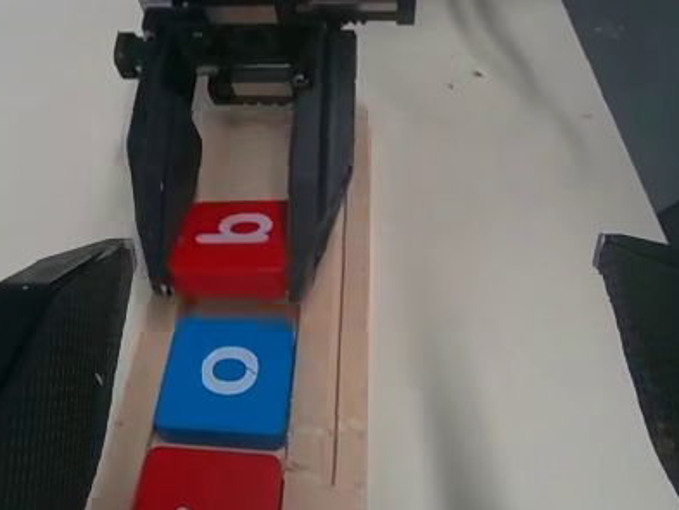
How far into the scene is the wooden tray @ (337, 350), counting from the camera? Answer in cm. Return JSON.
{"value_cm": 17.8}
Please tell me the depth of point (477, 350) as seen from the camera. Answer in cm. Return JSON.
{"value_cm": 18.1}
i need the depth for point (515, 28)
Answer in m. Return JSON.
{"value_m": 0.283}
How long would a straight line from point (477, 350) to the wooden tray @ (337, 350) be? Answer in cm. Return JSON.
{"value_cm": 3.7}
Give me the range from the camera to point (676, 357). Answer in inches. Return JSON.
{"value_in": 3.4}
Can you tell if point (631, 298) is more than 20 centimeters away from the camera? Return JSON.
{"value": false}
